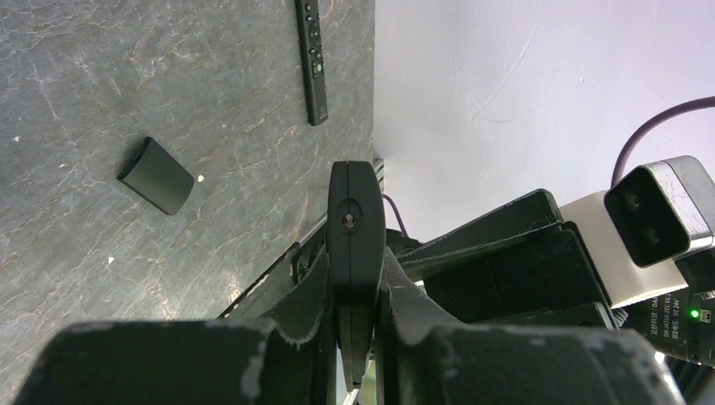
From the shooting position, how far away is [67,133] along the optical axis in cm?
21.5

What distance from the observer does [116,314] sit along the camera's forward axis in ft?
0.87

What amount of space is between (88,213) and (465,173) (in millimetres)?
680

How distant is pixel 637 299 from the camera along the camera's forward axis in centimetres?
18.1

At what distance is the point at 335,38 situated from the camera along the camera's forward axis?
52.4cm

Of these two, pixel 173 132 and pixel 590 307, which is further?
pixel 173 132

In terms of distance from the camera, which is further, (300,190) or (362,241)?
(300,190)

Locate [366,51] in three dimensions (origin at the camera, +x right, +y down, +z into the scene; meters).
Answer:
(0.006, -0.268, 0.640)

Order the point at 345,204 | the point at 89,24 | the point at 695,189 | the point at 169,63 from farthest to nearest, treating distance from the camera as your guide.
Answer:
the point at 169,63 > the point at 89,24 > the point at 695,189 > the point at 345,204

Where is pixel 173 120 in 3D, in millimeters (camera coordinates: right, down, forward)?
(-150, -65, 285)

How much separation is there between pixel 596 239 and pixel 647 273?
0.087 ft

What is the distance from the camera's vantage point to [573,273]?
0.18m

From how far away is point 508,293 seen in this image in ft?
0.66

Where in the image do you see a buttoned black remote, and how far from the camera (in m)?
[310,59], 0.445 m

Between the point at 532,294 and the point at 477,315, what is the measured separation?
3.3 cm

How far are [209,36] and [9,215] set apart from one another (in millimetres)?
194

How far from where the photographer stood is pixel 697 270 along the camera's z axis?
0.520ft

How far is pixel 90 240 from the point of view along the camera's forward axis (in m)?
0.24
